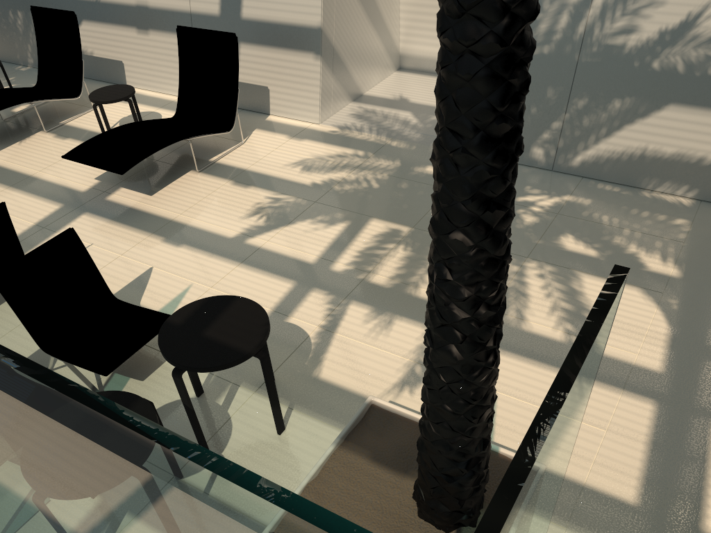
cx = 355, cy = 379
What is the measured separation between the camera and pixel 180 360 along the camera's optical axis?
11.5 feet

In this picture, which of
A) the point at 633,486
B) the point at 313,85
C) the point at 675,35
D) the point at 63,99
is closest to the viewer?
the point at 633,486

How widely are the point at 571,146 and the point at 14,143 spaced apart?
6800 mm

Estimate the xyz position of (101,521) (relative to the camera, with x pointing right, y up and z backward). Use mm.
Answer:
(-428, -240, -1020)

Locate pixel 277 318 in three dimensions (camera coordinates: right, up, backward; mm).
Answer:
(-640, 499, -4957)

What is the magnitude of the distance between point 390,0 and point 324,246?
14.9 feet

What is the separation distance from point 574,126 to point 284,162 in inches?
123

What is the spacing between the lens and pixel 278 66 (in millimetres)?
7527

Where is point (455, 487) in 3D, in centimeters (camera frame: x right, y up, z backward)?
(42, -46, -256)

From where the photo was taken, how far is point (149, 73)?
8664mm

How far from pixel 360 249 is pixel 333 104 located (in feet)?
10.4

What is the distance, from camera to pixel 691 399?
4.08 m

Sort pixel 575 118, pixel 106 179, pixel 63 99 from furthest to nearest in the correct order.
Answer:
1. pixel 63 99
2. pixel 106 179
3. pixel 575 118

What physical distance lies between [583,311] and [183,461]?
4.65 metres

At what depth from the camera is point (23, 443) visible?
96 cm

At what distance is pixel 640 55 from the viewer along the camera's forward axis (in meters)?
5.54

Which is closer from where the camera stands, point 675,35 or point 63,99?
point 675,35

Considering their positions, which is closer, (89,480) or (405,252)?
(89,480)

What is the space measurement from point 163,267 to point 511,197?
14.7 feet

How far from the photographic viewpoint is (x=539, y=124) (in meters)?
6.26

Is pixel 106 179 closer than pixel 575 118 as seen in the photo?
No

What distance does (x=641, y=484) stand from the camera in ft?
11.9

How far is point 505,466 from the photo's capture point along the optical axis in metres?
3.02
